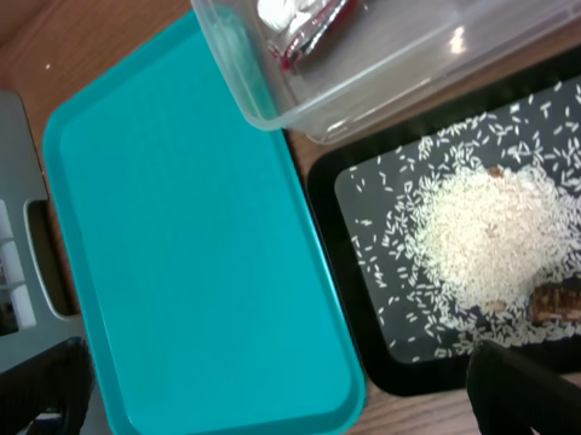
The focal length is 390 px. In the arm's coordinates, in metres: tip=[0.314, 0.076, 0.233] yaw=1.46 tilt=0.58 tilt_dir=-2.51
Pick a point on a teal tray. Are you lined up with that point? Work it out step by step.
Teal tray: at (222, 343)
Spot straight below the gripper: (401, 257)
Offset right in the picture ≈ -0.169 m
Offset up in the picture ≈ -0.095 m
Picture right, in the arm's axes = (cos(yaw), sin(yaw)) = (cos(1.46), sin(1.46)) = (0.111, 0.994)
Picture up, in the arm's axes = (-sin(yaw), cos(yaw)) = (-0.994, 0.111)
Move = offset right × picture right + offset up × picture up = -0.169 × (0.111, 0.994) + (-0.095) × (-0.994, 0.111) = (0.076, -0.179) m
New position = tip + move = (0.314, 0.076) + (0.076, -0.179) = (0.390, -0.103) m
Length of the move = √(0.076² + (-0.179)²) = 0.194 m
Lined up (within 0.02 m)? 0.194 ≥ 0.02, so no
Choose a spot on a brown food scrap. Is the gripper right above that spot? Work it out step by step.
Brown food scrap: at (565, 301)
Spot straight below the gripper: (401, 257)
Offset right in the picture ≈ 0.106 m
Offset up in the picture ≈ -0.022 m
Picture right, in the arm's axes = (cos(yaw), sin(yaw)) = (cos(1.46), sin(1.46)) = (0.111, 0.994)
Picture up, in the arm's axes = (-sin(yaw), cos(yaw)) = (-0.994, 0.111)
Move = offset right × picture right + offset up × picture up = 0.106 × (0.111, 0.994) + (-0.022) × (-0.994, 0.111) = (0.034, 0.103) m
New position = tip + move = (0.314, 0.076) + (0.034, 0.103) = (0.348, 0.179) m
Length of the move = √(0.034² + 0.103²) = 0.108 m
Lined up (within 0.02 m)? 0.108 ≥ 0.02, so no
